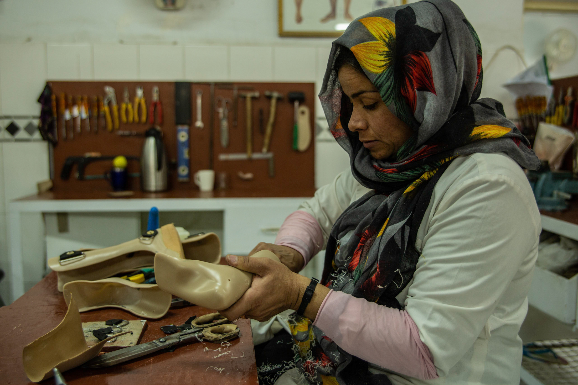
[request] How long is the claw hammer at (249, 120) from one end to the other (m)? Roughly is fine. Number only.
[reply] 0.3
